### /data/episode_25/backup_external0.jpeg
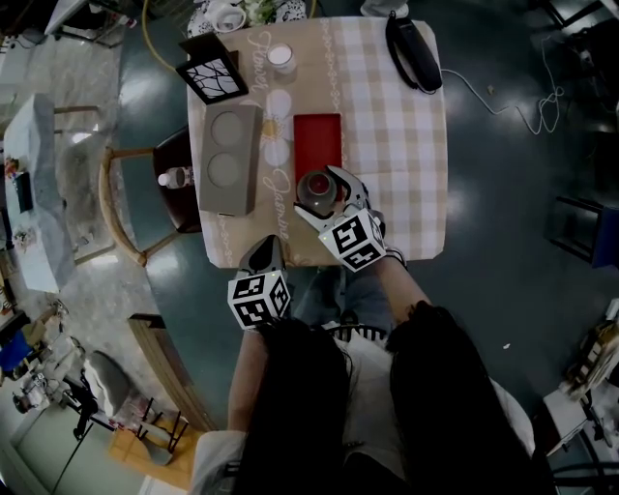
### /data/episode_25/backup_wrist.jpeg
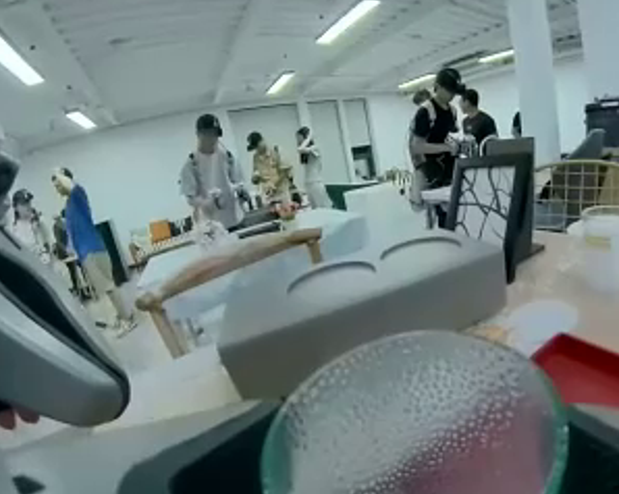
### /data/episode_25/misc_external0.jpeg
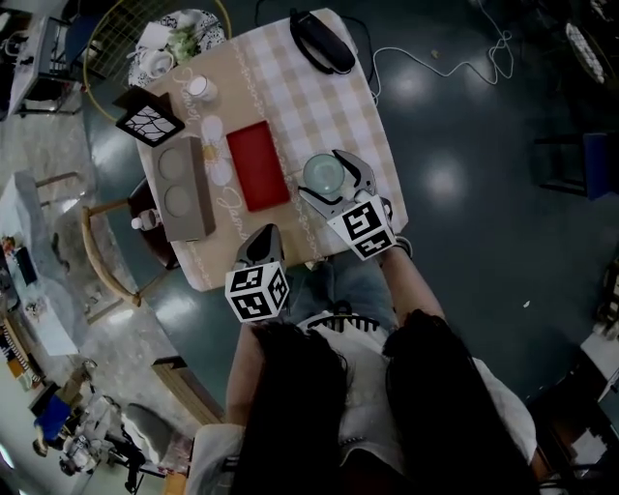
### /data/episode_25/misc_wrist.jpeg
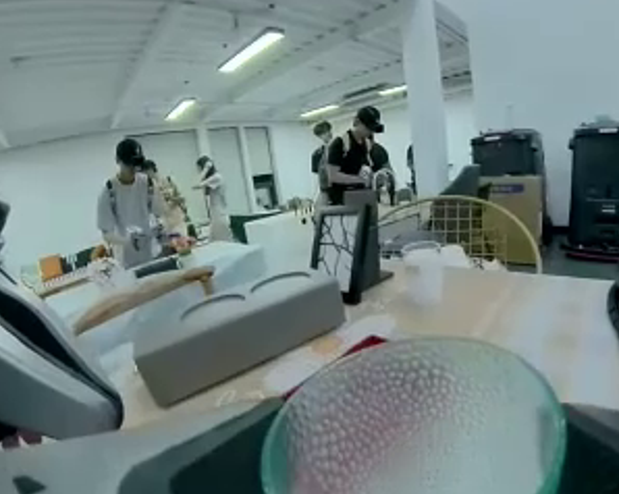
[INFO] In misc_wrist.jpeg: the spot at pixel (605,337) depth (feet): 0.7
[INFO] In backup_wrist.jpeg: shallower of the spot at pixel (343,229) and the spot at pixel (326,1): spot at pixel (343,229)
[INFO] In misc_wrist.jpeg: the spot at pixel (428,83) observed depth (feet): 7.3
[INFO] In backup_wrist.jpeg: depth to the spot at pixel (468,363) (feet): 0.3
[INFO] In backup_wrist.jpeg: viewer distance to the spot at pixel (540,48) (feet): 5.3
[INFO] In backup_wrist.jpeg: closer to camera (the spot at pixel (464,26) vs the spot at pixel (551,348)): spot at pixel (551,348)
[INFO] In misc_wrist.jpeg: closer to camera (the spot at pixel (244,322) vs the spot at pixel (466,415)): spot at pixel (466,415)
